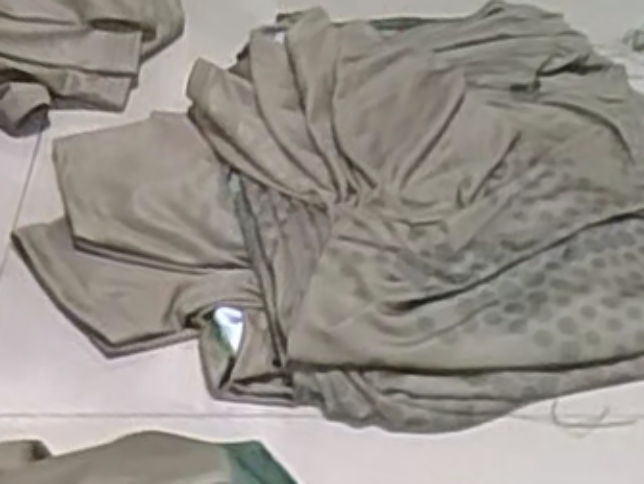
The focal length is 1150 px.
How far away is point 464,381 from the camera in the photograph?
0.705 m

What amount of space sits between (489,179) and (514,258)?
0.279 ft

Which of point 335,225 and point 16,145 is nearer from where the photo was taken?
point 335,225

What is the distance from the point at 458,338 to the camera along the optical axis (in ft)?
2.332

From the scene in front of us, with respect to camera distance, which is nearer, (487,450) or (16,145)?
(487,450)

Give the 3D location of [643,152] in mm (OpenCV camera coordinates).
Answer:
(243, -68, 864)

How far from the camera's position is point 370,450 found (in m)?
0.687

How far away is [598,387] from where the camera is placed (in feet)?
2.365

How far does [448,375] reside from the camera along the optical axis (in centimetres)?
70.5

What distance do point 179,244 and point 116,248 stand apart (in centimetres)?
4.4

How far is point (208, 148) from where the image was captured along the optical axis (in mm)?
856

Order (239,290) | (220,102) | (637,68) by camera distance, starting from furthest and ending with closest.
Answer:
(637,68), (220,102), (239,290)

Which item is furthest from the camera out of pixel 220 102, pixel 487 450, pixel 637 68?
pixel 637 68

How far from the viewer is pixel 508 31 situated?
0.933 meters

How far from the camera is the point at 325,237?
2.444ft

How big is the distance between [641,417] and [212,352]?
26.7cm

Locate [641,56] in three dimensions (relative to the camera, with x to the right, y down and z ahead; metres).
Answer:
(0.279, -0.162, 0.995)

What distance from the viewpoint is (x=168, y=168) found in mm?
851

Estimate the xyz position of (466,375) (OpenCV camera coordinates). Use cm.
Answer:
(8.8, 8.1, 70.5)

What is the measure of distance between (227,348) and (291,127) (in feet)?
0.602

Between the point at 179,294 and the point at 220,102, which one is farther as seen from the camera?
the point at 220,102

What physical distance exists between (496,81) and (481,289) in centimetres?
22.1

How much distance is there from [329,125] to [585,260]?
0.668 feet
